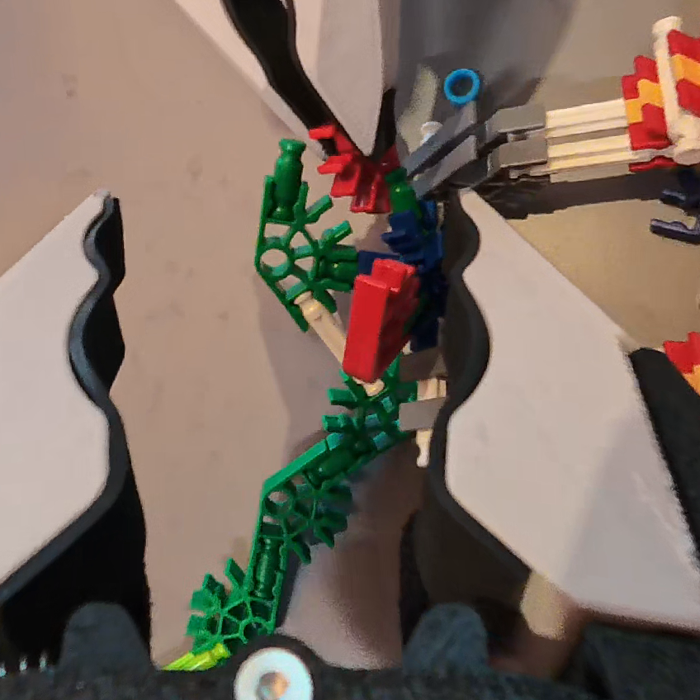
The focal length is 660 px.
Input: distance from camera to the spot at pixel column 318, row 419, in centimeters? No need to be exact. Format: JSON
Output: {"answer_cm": 19}
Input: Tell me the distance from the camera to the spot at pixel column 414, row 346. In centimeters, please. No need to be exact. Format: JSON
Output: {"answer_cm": 16}
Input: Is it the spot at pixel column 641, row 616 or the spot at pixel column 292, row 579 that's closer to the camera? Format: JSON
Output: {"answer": "spot at pixel column 641, row 616"}
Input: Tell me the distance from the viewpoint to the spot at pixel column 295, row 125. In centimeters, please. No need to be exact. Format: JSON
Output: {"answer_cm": 14}
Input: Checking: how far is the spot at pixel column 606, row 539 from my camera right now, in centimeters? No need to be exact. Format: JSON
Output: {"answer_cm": 7}
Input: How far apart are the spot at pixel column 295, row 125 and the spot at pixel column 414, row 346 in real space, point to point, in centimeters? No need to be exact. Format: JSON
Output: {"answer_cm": 6}
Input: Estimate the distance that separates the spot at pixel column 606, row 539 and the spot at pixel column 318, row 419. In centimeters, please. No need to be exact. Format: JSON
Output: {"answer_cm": 12}
